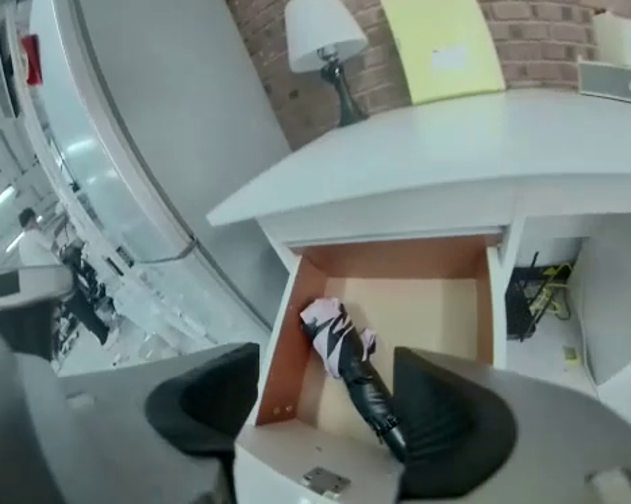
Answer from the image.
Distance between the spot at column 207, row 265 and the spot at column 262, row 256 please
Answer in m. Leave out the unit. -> 0.173
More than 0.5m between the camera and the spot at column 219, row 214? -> No.
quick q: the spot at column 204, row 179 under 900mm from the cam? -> Yes.
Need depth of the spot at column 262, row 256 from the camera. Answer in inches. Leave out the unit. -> 22.3
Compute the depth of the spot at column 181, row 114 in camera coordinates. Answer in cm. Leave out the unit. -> 35.3
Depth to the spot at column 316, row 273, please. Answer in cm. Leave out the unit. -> 37.5
